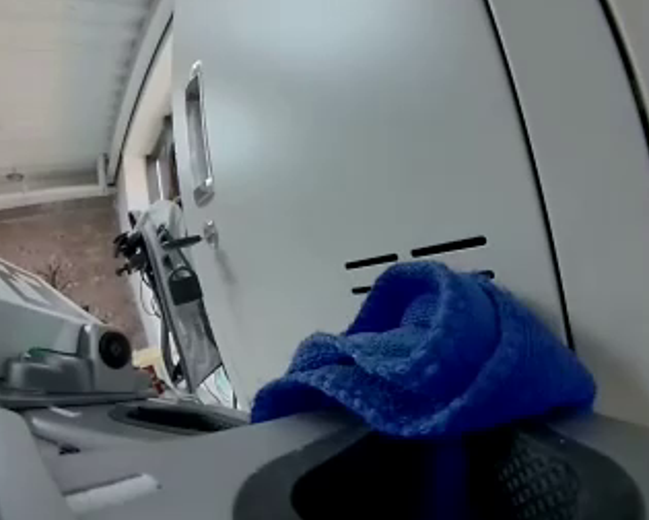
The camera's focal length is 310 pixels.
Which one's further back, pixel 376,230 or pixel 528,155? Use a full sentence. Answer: Of pixel 376,230 and pixel 528,155, the more distant from the viewpoint is pixel 376,230.
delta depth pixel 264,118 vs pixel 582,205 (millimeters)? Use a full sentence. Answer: The depth gap between pixel 582,205 and the farther pixel 264,118 is 106 millimetres.
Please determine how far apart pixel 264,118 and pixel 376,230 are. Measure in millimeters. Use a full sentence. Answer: Taking depth into account, pixel 264,118 and pixel 376,230 are 97 millimetres apart.
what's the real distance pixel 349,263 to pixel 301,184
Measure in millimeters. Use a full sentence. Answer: In the real scene, pixel 349,263 and pixel 301,184 are separated by 46 millimetres, point to point.
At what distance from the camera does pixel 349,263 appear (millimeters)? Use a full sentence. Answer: The distance from the camera to pixel 349,263 is 139 millimetres.
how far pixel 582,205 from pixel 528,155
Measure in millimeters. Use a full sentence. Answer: Measured point to point, pixel 582,205 and pixel 528,155 are 22 millimetres apart.
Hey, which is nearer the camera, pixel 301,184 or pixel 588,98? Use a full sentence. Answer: Out of pixel 301,184 and pixel 588,98, closest to the camera is pixel 588,98.
